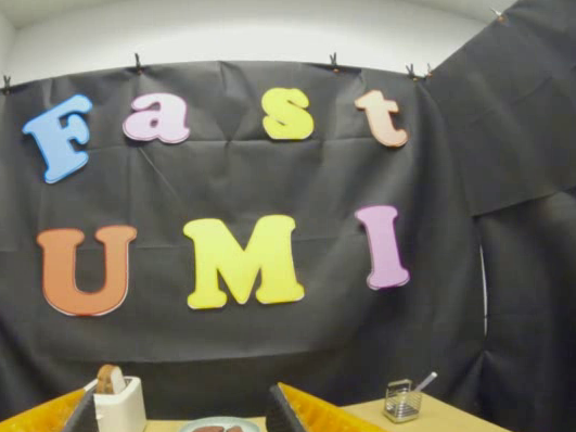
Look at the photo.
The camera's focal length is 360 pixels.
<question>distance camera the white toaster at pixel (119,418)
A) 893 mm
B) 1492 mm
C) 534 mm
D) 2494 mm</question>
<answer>C)</answer>
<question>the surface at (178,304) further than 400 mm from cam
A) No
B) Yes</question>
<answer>B)</answer>
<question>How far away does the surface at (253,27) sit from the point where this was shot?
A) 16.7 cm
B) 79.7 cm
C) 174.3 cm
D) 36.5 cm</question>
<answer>C)</answer>
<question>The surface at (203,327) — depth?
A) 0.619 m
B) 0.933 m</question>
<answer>B)</answer>
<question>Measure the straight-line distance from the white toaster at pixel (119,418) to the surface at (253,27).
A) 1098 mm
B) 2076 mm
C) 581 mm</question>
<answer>B)</answer>
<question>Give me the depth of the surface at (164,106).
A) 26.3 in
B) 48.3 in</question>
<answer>B)</answer>
